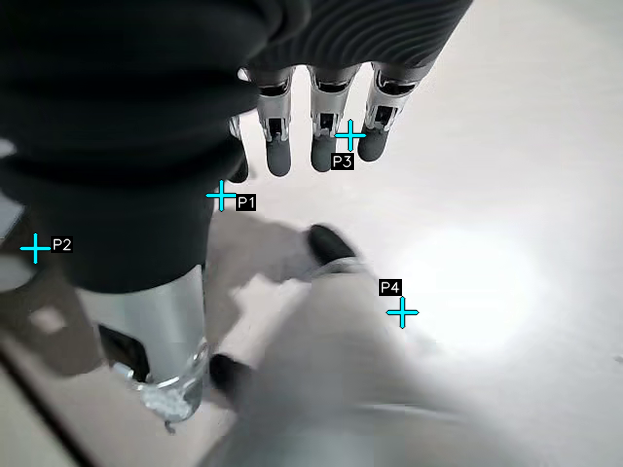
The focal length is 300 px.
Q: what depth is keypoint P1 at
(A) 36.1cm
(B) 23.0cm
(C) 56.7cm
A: (C)
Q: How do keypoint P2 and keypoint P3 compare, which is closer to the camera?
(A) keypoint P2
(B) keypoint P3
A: (B)
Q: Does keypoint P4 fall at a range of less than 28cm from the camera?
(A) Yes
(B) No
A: (B)
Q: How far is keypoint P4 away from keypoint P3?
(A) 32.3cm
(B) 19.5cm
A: (A)
